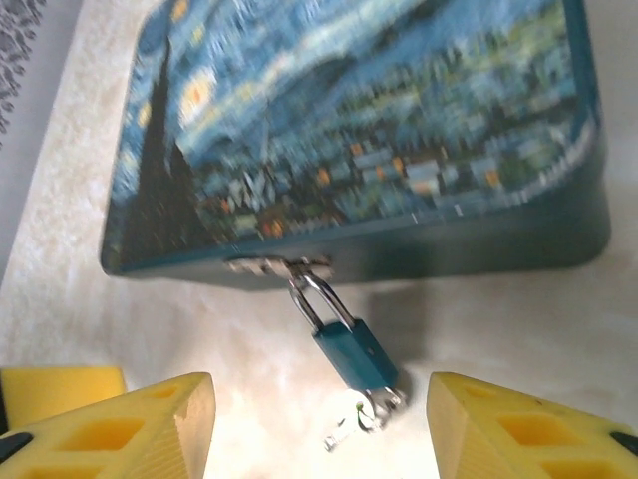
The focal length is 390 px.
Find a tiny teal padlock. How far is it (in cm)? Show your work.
Position in the image: (346, 341)
Endpoints: (321, 348), (361, 320)
Size in pixels = sqrt((361 - 321)^2 + (348 - 320)^2) = 49 px
True size ≈ 1.8 cm
Depth = focal length * true size / size in pixels = 390 * 1.8 / 49 = 14.3 cm
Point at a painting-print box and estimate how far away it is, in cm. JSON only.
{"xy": [397, 139], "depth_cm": 8.0}
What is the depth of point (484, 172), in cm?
6.7
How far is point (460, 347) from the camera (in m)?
0.14
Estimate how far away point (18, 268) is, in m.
0.50
